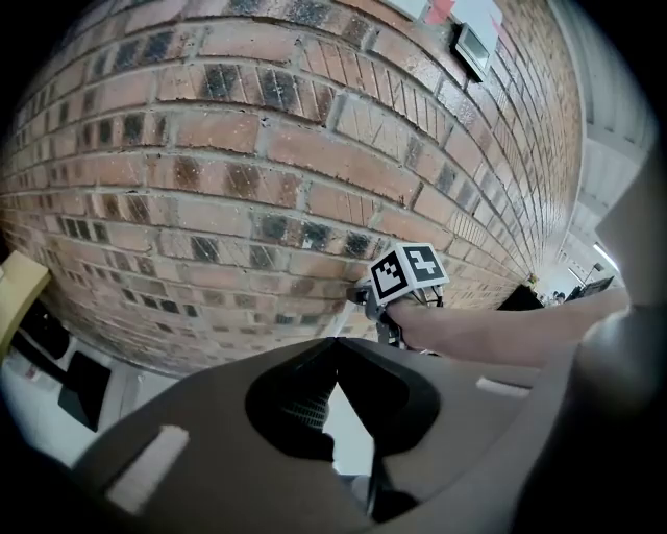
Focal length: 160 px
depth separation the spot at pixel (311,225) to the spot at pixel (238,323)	11 centimetres
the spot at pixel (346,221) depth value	25 centimetres
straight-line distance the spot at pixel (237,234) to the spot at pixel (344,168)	19 centimetres
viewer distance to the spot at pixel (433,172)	22 centimetres
